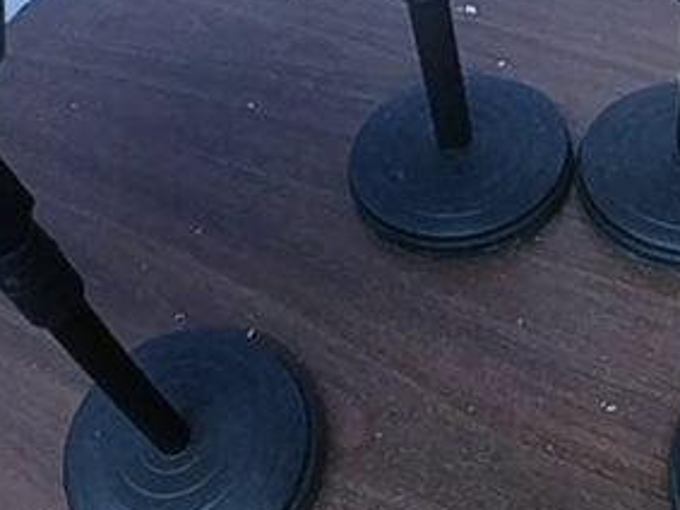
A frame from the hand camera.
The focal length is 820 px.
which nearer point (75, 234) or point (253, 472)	Point (253, 472)
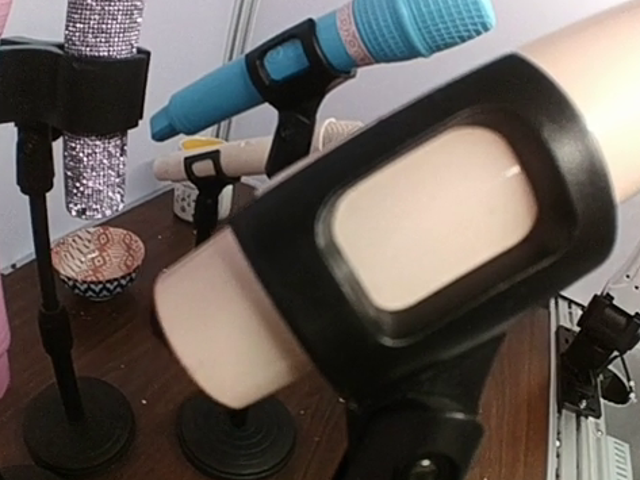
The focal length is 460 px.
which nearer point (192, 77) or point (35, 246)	Point (35, 246)
